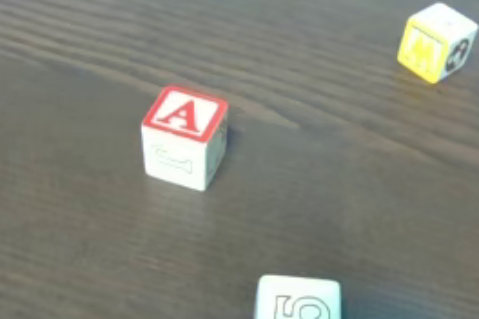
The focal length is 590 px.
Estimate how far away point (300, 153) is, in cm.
29.6
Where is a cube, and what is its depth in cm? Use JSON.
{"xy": [184, 125], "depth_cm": 25.1}
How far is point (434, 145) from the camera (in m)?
0.315
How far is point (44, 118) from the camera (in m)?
0.284
